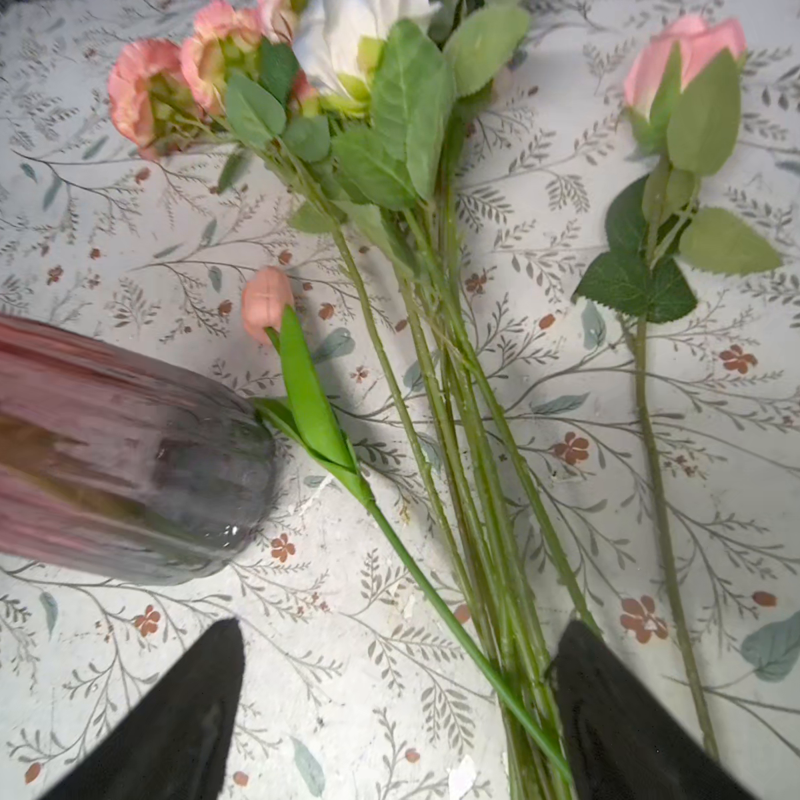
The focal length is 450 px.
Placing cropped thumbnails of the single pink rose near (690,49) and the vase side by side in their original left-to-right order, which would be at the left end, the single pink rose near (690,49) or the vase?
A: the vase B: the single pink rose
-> A
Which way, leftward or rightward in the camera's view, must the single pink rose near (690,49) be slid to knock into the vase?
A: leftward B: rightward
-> A
